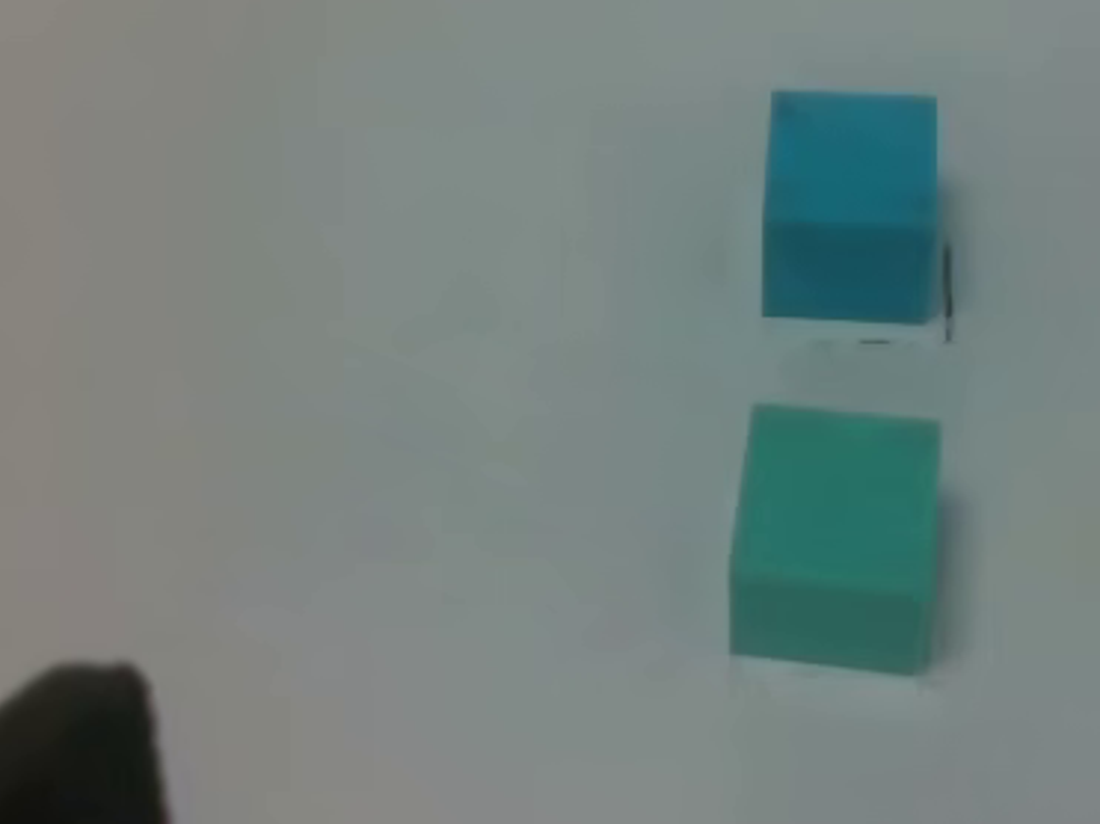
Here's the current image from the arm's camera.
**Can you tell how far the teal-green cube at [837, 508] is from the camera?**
370 mm.

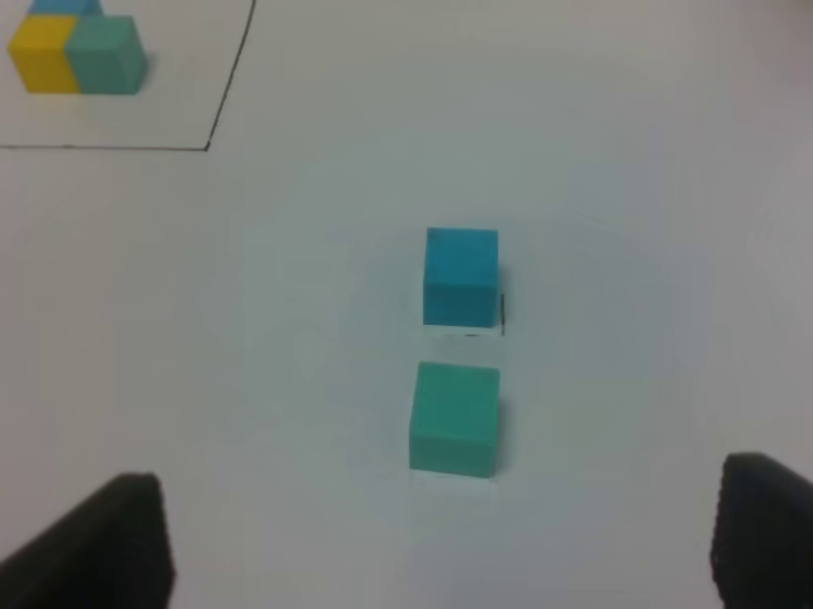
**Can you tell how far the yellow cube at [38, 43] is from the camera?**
541 mm.

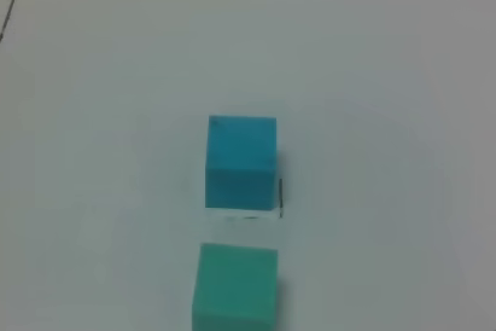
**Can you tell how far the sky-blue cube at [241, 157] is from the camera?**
417 mm.

